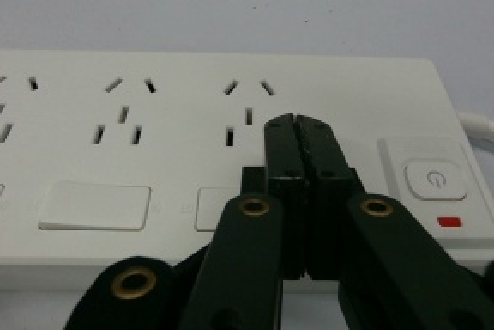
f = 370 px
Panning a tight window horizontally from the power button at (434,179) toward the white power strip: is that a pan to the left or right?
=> left
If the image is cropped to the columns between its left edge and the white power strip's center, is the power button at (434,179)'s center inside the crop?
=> no
